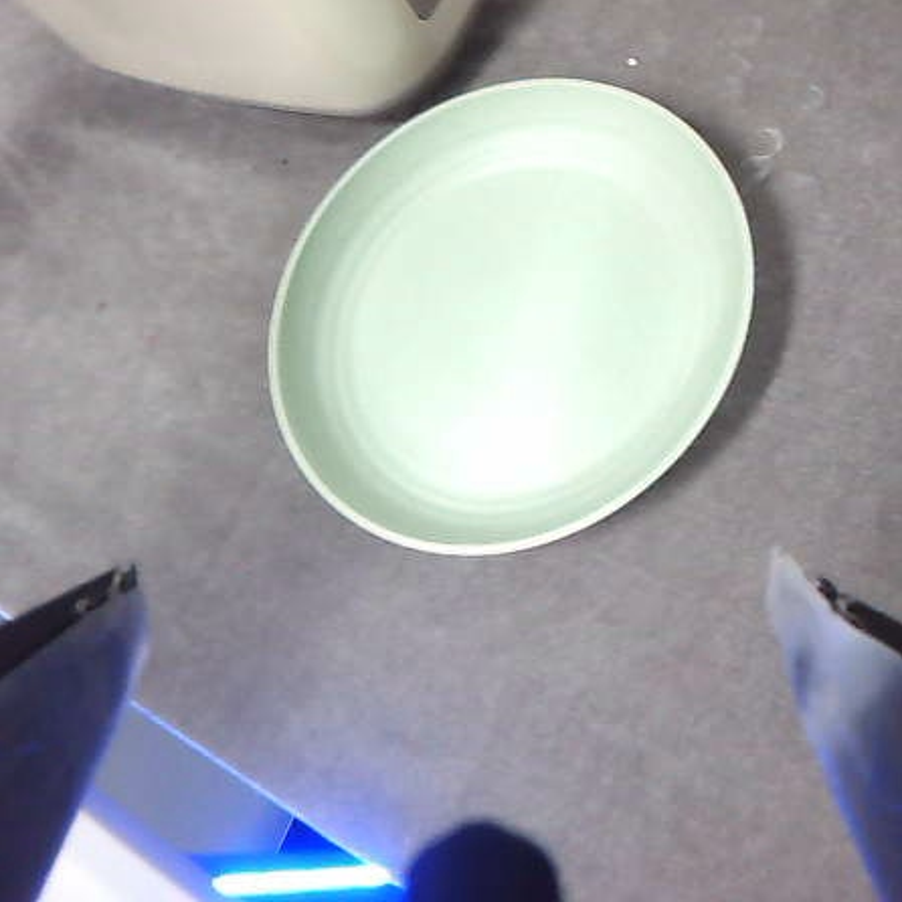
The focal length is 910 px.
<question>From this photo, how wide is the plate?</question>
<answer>That'd be about 19.7 cm.</answer>
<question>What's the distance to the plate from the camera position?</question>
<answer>I'd estimate 36.6 cm.</answer>
